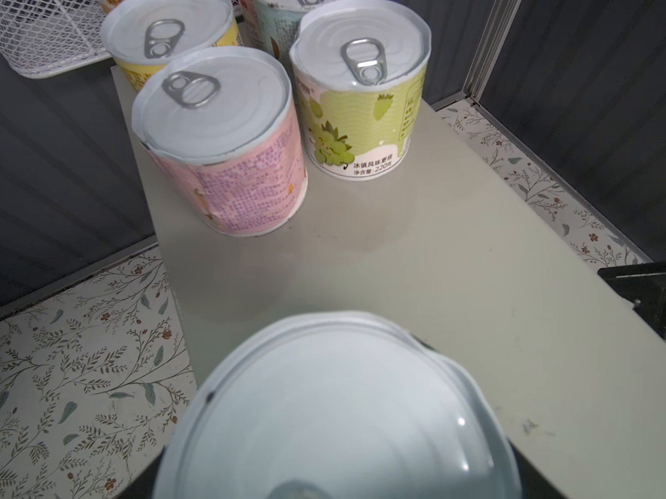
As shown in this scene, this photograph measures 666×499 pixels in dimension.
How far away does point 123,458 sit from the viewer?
42.7cm

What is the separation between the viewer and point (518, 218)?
0.168m

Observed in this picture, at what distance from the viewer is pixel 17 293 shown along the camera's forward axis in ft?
1.842

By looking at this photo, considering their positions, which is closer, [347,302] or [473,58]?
[347,302]

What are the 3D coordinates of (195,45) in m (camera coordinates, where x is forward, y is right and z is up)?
(0.156, -0.076, 0.106)

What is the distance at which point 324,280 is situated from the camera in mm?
159

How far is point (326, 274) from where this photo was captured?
16.0 cm

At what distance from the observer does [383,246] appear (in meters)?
0.166

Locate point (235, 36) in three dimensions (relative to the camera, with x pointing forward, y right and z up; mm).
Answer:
(168, -58, 119)

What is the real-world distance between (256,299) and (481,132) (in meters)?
0.711

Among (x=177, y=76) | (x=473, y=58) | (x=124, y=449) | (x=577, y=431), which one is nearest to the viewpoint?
(x=577, y=431)

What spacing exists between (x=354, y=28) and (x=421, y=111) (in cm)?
8.0

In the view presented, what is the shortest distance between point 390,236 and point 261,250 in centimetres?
7.8

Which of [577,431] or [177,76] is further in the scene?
[177,76]

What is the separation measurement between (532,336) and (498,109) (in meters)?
0.783

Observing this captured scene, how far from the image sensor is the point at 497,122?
682 mm

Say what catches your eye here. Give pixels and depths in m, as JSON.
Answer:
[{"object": "held can", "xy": [339, 411], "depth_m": 0.065}]

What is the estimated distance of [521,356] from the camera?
0.137m
